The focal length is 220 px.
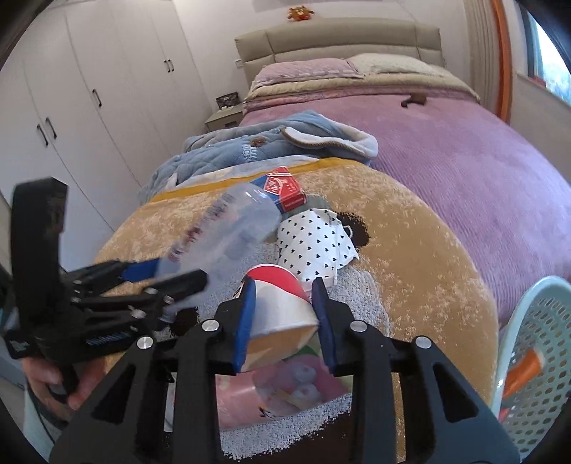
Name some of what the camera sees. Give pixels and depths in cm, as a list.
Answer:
- red-and-white paper cup (282, 303): 10.4 cm

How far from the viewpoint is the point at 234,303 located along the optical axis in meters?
0.091

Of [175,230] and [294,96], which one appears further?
[294,96]

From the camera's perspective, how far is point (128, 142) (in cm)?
99.6

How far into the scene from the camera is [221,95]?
189.0cm

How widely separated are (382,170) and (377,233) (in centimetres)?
45.4

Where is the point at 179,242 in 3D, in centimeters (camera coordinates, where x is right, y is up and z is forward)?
(-8.9, -0.9, 16.9)

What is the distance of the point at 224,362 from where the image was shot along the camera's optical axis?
6.2 cm

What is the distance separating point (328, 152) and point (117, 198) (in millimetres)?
1121

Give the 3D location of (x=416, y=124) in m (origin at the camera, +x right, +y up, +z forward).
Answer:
(0.563, 0.461, 0.742)

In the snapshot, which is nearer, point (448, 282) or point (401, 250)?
point (448, 282)

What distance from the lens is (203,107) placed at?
184.1 cm

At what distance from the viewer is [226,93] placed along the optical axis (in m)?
1.875

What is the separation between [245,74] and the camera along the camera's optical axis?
1.575 m

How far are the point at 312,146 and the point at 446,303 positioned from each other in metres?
0.449

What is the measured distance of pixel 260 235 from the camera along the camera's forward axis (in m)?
0.176

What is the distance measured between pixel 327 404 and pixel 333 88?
1.458m

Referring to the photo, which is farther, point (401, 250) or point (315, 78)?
point (315, 78)
